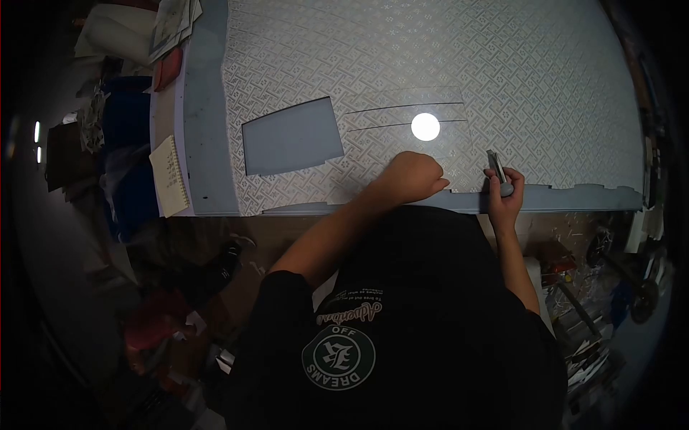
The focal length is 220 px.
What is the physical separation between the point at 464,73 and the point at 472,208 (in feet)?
1.007

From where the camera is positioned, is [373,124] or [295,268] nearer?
[295,268]

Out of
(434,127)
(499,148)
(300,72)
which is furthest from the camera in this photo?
(434,127)

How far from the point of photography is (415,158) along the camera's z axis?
34.7cm

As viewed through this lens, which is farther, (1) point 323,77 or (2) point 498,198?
(1) point 323,77

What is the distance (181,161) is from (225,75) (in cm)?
36.0

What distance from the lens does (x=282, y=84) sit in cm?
45.5

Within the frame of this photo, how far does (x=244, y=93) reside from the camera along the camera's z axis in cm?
48.0

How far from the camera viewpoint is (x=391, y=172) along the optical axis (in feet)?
1.118

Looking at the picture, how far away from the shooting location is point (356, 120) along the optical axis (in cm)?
44.3

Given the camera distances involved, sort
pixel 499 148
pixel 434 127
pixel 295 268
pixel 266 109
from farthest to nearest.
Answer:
pixel 434 127 → pixel 266 109 → pixel 499 148 → pixel 295 268

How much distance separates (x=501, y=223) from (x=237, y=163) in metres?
0.650

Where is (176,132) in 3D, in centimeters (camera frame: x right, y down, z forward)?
(-62.8, -29.6, 60.3)

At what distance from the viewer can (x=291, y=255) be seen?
336mm

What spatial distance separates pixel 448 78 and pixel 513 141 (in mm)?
203

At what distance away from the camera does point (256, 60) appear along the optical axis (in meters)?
0.442

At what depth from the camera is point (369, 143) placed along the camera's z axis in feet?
1.488

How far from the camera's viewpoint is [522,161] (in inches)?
14.67

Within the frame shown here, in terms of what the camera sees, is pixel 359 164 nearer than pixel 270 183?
Yes

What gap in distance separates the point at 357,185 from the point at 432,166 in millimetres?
186

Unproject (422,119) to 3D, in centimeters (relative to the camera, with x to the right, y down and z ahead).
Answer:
(60.8, -72.9, 154.8)

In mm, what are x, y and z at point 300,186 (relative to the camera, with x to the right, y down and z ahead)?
(-104, -61, 516)

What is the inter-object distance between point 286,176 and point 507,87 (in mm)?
575
